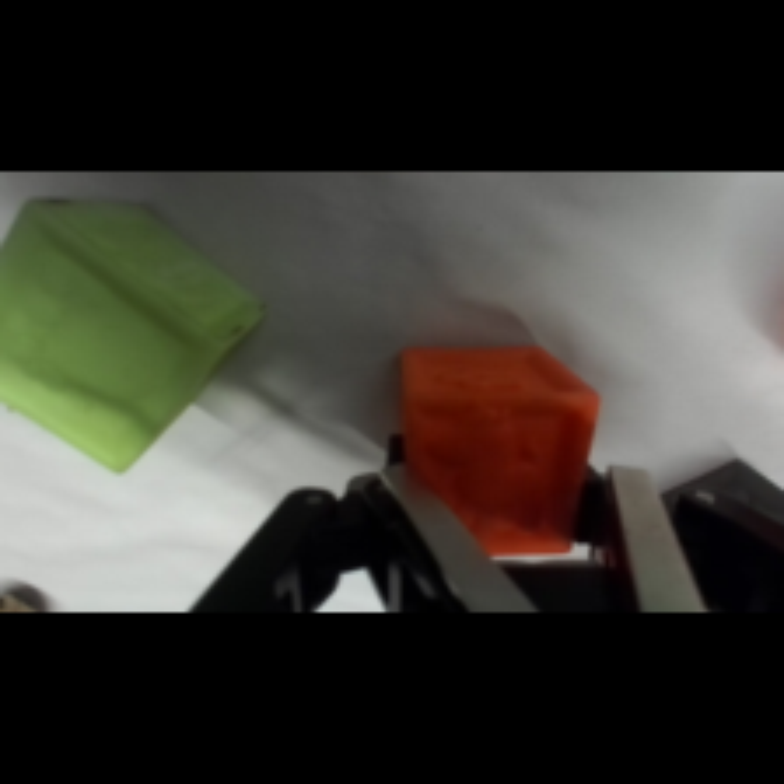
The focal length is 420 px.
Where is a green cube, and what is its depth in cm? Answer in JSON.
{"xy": [113, 323], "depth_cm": 10.9}
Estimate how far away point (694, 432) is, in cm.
17.8
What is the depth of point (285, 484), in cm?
18.7
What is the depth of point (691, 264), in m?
0.15
